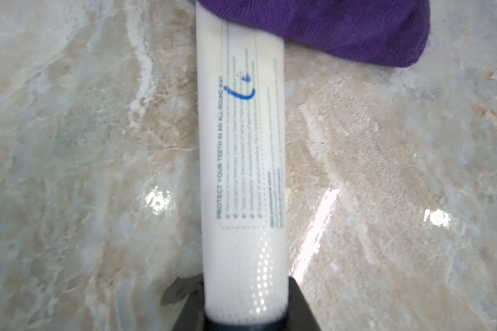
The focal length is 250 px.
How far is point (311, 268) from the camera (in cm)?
11.0
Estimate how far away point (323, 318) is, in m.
0.106
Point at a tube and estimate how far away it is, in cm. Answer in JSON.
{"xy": [240, 54], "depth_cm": 10.8}
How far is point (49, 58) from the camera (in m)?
0.109
